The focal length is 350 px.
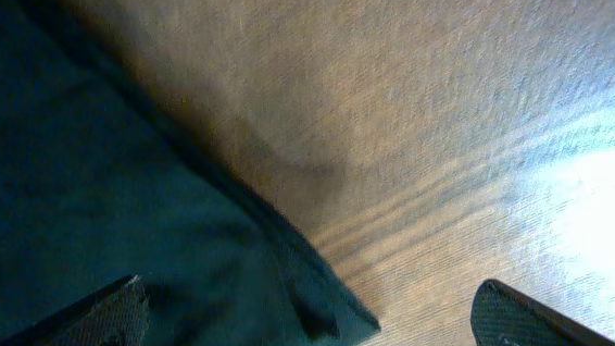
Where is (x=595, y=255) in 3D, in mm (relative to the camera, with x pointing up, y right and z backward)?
(-33, 117, -142)

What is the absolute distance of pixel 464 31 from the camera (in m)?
0.130

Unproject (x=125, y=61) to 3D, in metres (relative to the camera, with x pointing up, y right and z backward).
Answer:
(0.052, -0.085, -0.164)

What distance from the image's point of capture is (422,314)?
0.167 m

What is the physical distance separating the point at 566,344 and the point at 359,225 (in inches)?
3.97

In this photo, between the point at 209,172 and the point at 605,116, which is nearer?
the point at 605,116

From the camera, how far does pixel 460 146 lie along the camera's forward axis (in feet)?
0.465

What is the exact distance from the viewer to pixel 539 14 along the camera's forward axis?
123 mm

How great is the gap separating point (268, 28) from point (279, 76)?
0.020 metres

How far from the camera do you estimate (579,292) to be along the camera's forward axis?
0.483ft

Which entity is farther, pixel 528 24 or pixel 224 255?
pixel 224 255

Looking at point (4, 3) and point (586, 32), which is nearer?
point (586, 32)

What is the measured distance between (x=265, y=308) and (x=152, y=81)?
0.409 feet

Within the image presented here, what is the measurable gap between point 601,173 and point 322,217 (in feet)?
0.368

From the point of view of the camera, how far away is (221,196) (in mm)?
168

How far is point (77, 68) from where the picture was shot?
0.168 meters

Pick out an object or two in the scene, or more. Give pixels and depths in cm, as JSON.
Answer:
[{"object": "shorts", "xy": [108, 211], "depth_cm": 18.3}]

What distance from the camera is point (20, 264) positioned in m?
0.199
